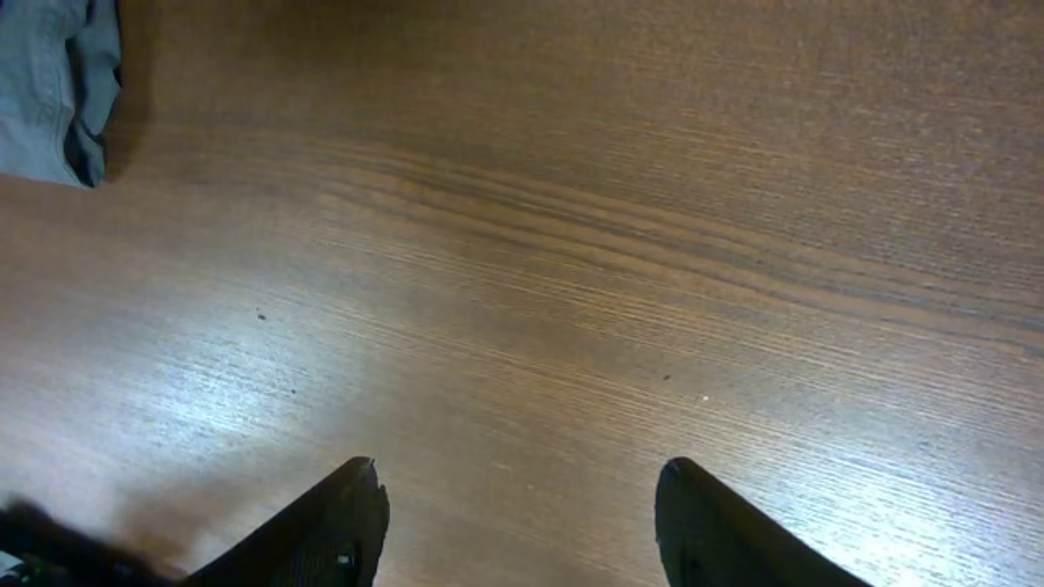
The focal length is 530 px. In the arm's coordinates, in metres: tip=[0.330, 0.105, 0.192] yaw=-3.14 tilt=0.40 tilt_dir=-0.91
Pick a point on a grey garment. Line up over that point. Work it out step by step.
Grey garment: at (59, 33)
Going straight down, the gripper lands at: (613, 316)
Error right in the picture ≈ -0.332 m
Error up in the picture ≈ 0.163 m
Picture right, in the arm's axes = (cos(yaw), sin(yaw)) = (cos(-3.14), sin(-3.14)) = (-1.000, -0.002)
Picture up, in the arm's axes = (-sin(yaw), cos(yaw)) = (0.002, -1.000)
Move = error right × picture right + error up × picture up = -0.332 × (-1.000, -0.002) + 0.163 × (0.002, -1.000) = (0.332, -0.162) m
New position = tip + move = (0.330, 0.105) + (0.332, -0.162) = (0.662, -0.057) m
Distance to move = √(0.332² + (-0.162)²) = 0.369 m
Lined up before moving (within 0.02 m)? 0.369 ≥ 0.02, so no
